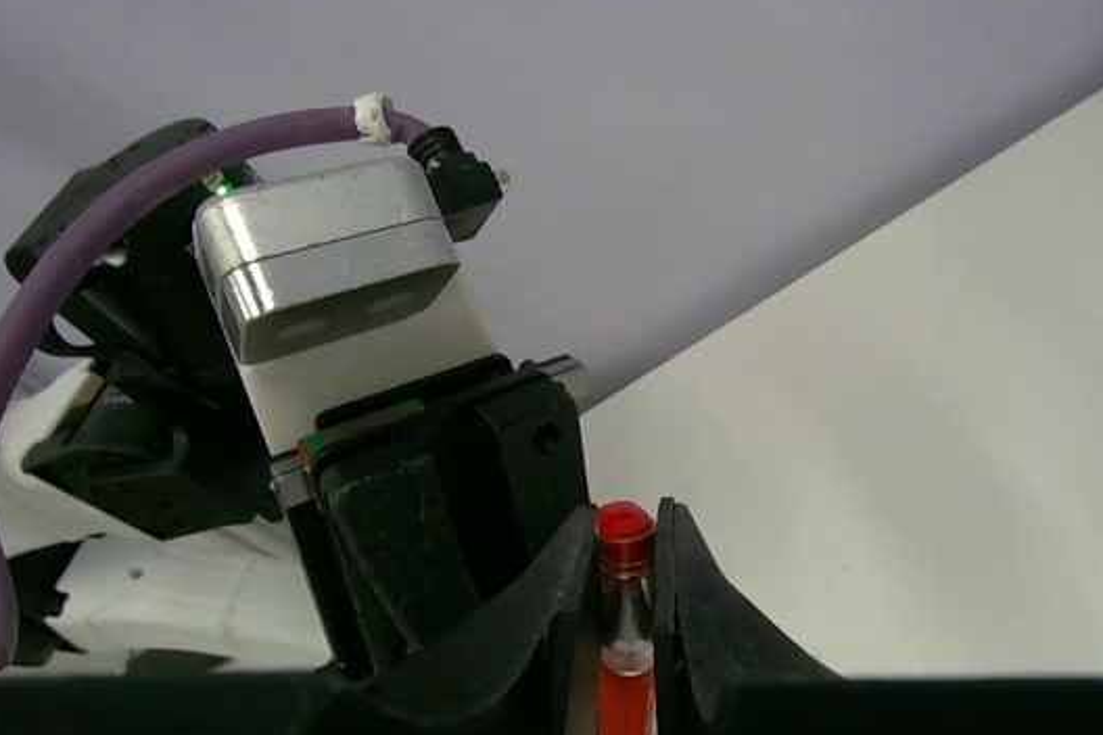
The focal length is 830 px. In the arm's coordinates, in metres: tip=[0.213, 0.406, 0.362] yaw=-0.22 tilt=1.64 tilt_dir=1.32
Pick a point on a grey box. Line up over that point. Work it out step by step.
Grey box: pixel (312, 262)
Going straight down, the gripper lands: below the image
Offset right in the image ~ -0.034 m
Offset up in the image ~ 0.031 m
Image right, in the arm's axes = (cos(yaw), sin(yaw)) = (cos(-0.22), sin(-0.22)) = (0.976, -0.218)
Image up, in the arm's axes = (-sin(yaw), cos(yaw)) = (0.218, 0.976)
Move = offset right * image right + offset up * image up = -0.034 * (0.976, -0.218) + 0.031 * (0.218, 0.976) = (-0.026, 0.038) m
New position = tip + move = (0.213, 0.406) + (-0.026, 0.038) = (0.187, 0.444) m
Distance to move = sqrt((-0.026)**2 + 0.038**2) = 0.046 m
Lined up before moving (within 0.02 m)? 0.046 >= 0.02, so no
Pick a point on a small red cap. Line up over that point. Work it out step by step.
Small red cap: pixel (623, 523)
Going straight down, the gripper lands: below the image
Offset right in the image ~ 0.007 m
Offset up in the image ~ -0.011 m, after correcting for the viewing angle (in raw pixels, the point is above the landing spot)
Image right, in the arm's axes = (cos(yaw), sin(yaw)) = (cos(-0.22), sin(-0.22)) = (0.976, -0.218)
Image up, in the arm's axes = (-sin(yaw), cos(yaw)) = (0.218, 0.976)
Move = offset right * image right + offset up * image up = 0.007 * (0.976, -0.218) + (-0.011) * (0.218, 0.976) = (0.004, -0.012) m
New position = tip + move = (0.213, 0.406) + (0.004, -0.012) = (0.217, 0.394) m
Distance to move = sqrt(0.004**2 + (-0.012)**2) = 0.013 m
Lined up before moving (within 0.02 m)? 0.013 < 0.02, so yes
